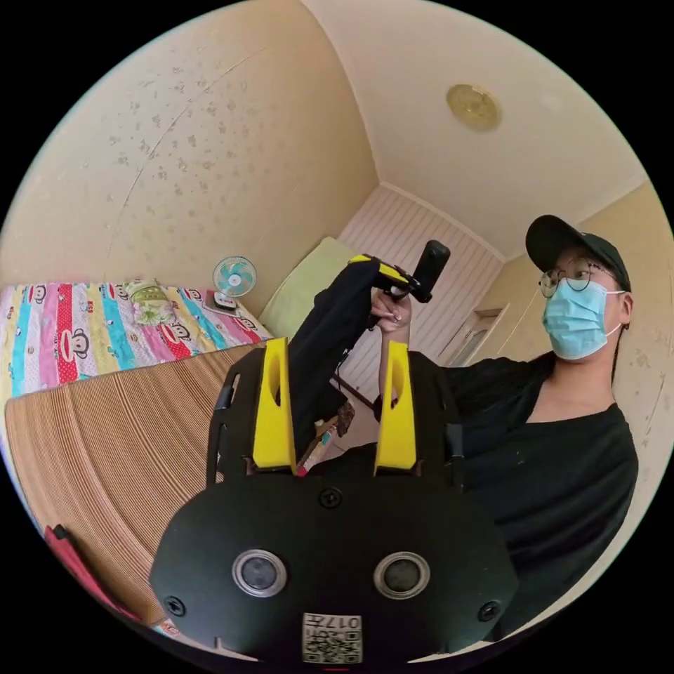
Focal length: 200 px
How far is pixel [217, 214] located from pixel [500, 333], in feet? 7.5 ft.
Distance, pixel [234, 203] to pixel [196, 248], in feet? 1.5 ft.
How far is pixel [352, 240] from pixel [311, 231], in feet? 2.2 ft.
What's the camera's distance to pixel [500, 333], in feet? 3.8 ft.
